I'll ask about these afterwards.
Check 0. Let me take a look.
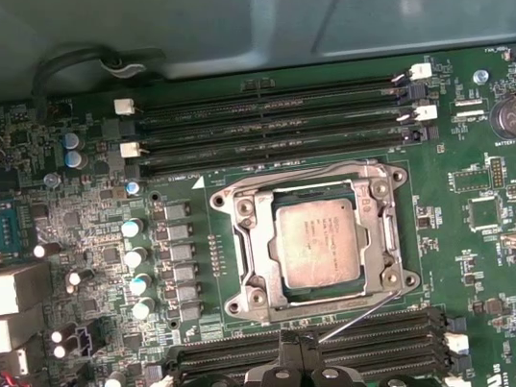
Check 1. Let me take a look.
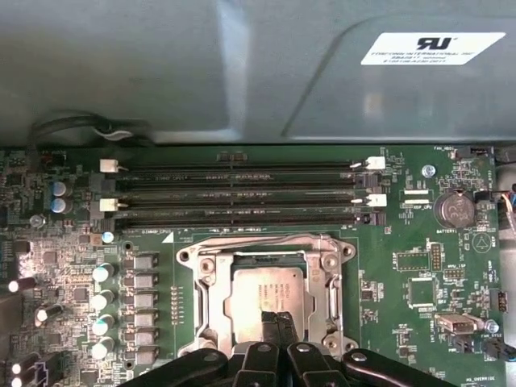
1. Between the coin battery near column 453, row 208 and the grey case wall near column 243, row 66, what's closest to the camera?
grey case wall
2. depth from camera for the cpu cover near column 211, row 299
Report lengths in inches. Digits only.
6.9
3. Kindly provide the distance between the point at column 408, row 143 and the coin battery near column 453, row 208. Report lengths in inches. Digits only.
1.8
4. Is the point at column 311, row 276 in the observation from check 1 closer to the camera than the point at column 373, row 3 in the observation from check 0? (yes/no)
no
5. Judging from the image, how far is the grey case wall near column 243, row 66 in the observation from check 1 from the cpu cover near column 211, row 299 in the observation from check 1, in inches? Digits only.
5.0
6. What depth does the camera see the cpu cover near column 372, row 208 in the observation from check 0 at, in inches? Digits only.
7.5
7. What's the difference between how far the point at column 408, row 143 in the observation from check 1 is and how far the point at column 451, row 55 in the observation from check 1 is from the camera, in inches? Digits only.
4.2
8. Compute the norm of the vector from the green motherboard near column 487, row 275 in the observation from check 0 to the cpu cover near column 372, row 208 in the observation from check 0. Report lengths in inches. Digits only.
3.0
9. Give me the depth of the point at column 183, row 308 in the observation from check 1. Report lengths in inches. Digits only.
7.1
